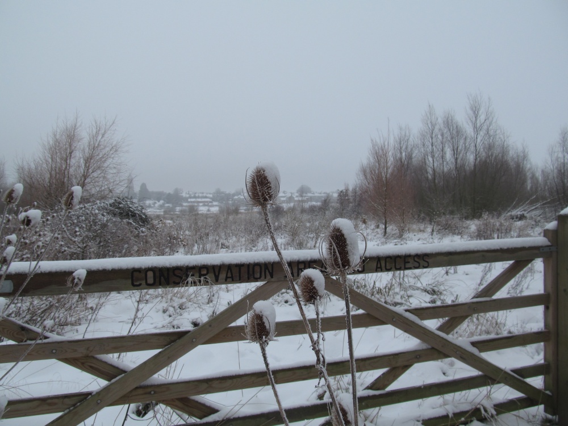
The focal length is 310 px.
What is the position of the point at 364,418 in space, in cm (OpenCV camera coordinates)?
(55, 140, 213)

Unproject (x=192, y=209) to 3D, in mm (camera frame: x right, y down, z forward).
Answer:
(-5091, -205, 17359)

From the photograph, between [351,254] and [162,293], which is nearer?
[351,254]

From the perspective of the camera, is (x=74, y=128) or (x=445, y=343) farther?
(x=74, y=128)

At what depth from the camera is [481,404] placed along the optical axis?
2.13 m

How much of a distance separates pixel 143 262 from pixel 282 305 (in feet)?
11.5

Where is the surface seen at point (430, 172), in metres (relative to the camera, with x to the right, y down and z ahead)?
(9.16, -2.51, 19.59)

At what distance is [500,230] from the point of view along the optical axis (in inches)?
377

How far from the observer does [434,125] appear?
2006 centimetres

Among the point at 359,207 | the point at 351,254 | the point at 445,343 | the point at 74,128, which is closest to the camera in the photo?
the point at 351,254

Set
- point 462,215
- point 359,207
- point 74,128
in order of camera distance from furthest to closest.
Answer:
point 359,207, point 462,215, point 74,128

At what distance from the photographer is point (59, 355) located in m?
1.51

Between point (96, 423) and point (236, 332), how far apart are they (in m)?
1.30

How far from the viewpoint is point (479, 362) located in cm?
207

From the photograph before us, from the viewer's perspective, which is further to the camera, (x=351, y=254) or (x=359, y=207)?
(x=359, y=207)

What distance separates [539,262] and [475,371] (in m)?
6.13

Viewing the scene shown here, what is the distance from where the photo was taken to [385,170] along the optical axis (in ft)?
45.9

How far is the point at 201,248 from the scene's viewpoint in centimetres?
761

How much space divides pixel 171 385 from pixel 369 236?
12935 millimetres

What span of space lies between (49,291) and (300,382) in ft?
7.13

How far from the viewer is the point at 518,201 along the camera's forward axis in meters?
17.7

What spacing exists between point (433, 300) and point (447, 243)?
10.2 feet

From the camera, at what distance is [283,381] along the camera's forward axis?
1805mm
